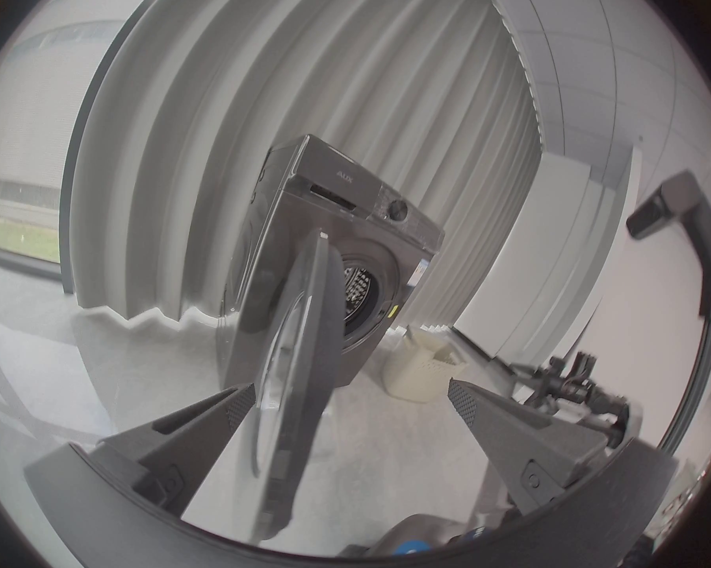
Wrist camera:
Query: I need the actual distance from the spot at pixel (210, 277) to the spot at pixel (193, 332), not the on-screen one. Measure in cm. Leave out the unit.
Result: 27.2
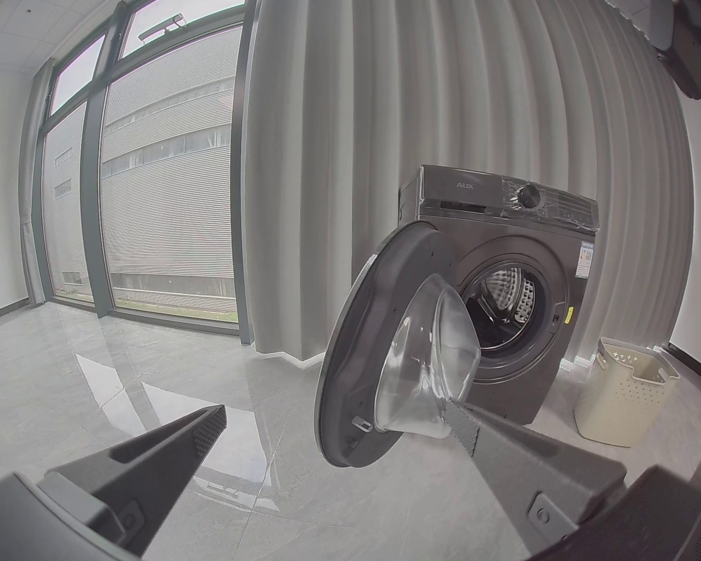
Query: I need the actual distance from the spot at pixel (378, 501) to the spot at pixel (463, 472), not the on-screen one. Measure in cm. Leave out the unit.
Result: 28.5
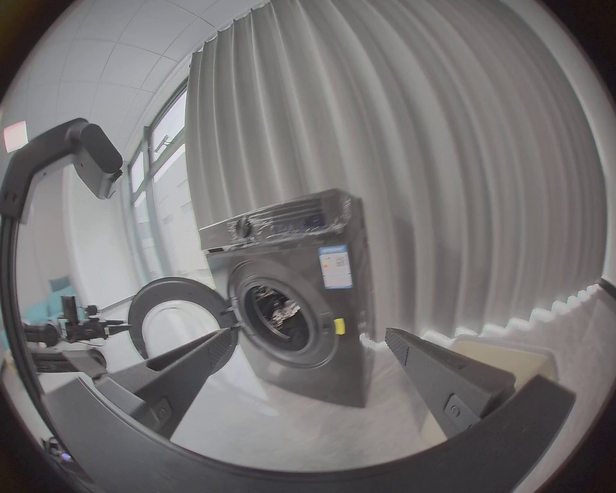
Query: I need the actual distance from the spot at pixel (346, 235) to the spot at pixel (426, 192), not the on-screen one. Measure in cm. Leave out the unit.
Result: 58.1
